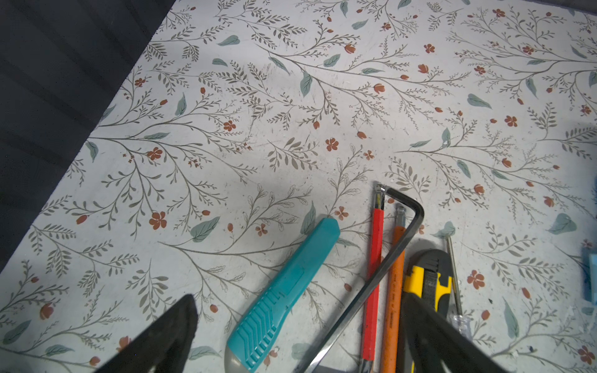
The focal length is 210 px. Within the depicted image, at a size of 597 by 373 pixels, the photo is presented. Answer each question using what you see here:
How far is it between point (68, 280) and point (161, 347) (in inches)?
8.81

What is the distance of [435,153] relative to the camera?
255mm

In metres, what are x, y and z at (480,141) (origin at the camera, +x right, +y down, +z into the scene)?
(0.226, -0.052, 0.261)

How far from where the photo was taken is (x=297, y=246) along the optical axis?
0.719 feet

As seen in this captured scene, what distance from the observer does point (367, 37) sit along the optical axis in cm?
31.3

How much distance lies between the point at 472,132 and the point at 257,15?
342 mm

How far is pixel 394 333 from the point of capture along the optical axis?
0.19m

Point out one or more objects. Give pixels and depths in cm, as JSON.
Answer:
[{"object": "thin screwdriver", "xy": [454, 275], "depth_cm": 20.9}, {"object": "yellow-black knife", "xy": [426, 277], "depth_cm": 19.5}]

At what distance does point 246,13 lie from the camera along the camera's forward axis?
323 mm

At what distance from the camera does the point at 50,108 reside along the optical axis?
0.25 metres

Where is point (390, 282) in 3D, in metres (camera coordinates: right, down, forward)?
(0.089, 0.088, 0.205)

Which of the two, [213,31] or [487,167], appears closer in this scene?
[487,167]

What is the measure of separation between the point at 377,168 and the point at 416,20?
25.1cm

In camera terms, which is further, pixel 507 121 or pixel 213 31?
pixel 213 31

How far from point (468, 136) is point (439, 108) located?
0.160ft

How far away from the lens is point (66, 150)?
275 mm

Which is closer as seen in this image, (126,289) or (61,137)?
(126,289)

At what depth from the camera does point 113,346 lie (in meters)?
0.19
